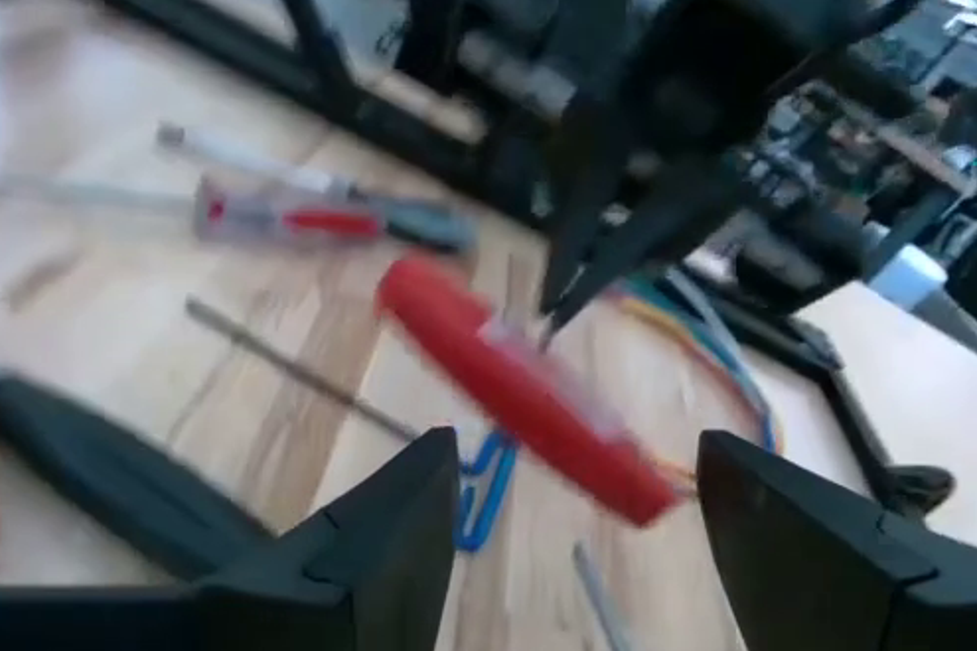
A vertical line sweeps across the photo from right to left. Which does it reach last, the red handle near 518,383 or the shaft near 214,320? -> the shaft
Turning the picture a quarter turn counterclockwise, is the shaft near 214,320 then above or below the red handle near 518,383? -> below
Suppose a depth sensor's output is colored so far things are bright and near things are dark. Which of the shaft near 214,320 or the red handle near 518,383 shows up brighter? -> the shaft
Which way, right or left, would I slide the gripper in a photo edit to move it toward the ribbed black handle near 113,474? -> left
Does the shaft near 214,320 fall short of being as close to the camera as the ribbed black handle near 113,474? -> yes
